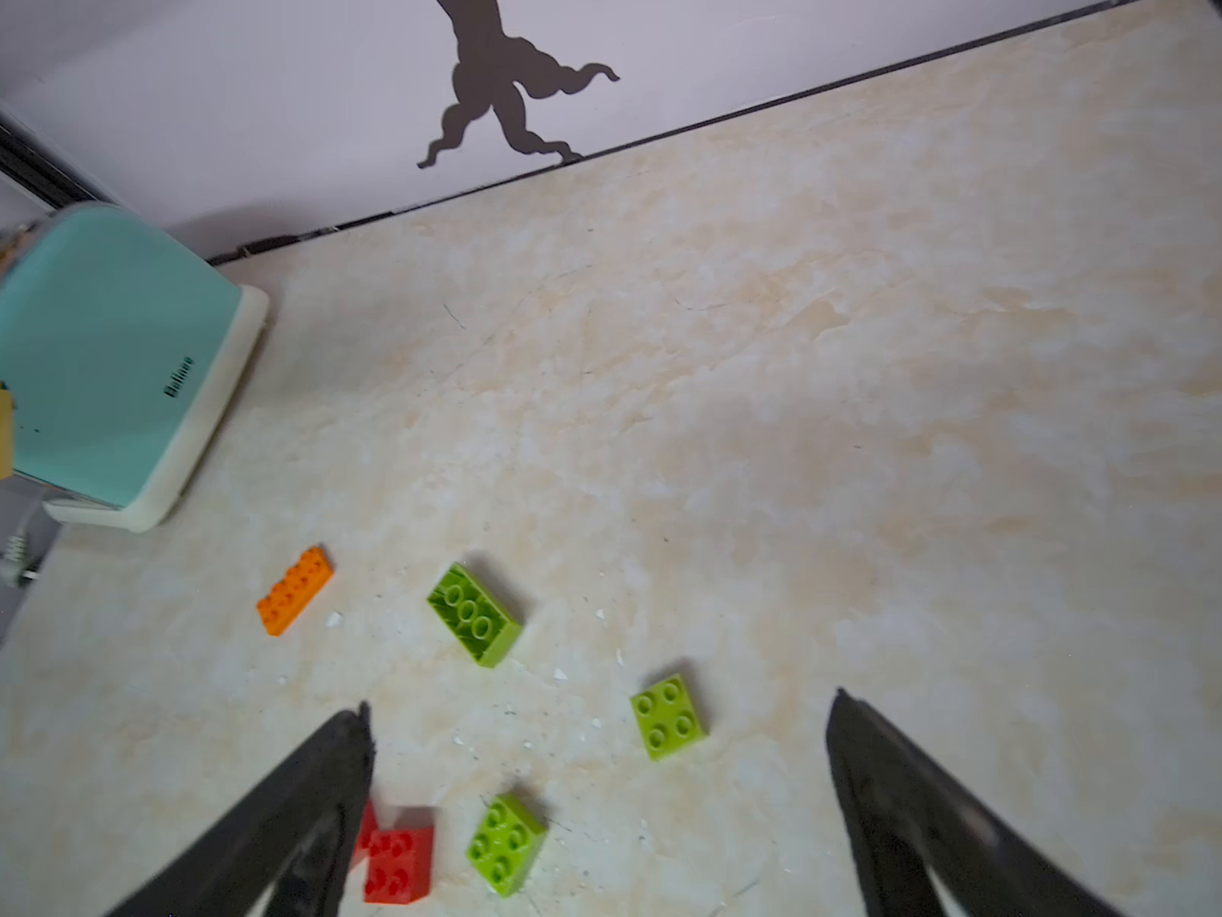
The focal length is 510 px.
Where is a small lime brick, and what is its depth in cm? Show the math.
Pixel: (664, 711)
Edges: (639, 728), (693, 706)
Span in pixels = √((693 − 639)² + (728 − 706)²) = 58 px
Physical span ≈ 3.2 cm
Depth = focal length × physical span / span in pixels = 510 × 3.2 / 58 = 28.1 cm
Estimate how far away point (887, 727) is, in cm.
8.4
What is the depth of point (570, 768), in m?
0.305
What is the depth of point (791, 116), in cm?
47.3
